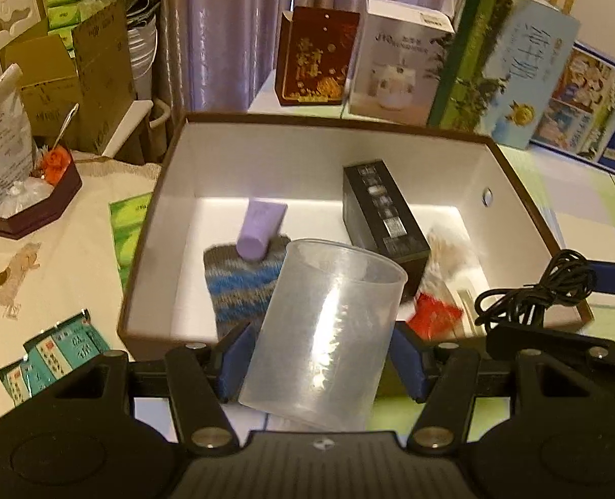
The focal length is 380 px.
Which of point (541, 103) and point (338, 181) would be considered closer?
point (338, 181)

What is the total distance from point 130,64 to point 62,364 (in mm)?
1057

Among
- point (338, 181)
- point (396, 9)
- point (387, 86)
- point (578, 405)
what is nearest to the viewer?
point (578, 405)

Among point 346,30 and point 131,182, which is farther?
point 131,182

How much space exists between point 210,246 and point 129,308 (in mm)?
183

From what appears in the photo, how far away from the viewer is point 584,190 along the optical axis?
54.1 cm

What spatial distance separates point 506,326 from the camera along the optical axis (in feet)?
0.428

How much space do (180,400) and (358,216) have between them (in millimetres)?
294

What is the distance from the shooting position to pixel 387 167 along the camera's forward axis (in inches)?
16.01

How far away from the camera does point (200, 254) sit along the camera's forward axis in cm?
37.9

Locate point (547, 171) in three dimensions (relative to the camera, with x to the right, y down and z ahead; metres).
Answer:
(0.426, -0.137, 0.564)

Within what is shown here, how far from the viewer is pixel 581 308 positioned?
23.9 cm

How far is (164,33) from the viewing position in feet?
4.174

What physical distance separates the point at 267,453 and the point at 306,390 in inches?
2.58

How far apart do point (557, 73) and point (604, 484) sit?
643 mm

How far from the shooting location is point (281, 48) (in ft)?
1.733

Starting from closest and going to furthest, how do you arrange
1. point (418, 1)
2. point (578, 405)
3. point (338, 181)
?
point (578, 405)
point (338, 181)
point (418, 1)

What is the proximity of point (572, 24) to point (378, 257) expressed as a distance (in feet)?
1.865

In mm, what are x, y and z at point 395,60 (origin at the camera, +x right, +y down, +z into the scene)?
(130, -284, 507)

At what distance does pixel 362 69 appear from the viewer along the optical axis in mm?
527

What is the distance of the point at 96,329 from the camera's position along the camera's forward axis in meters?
0.582

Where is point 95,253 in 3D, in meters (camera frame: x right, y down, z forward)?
(-0.436, 0.011, 0.689)

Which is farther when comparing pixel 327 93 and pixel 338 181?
pixel 327 93
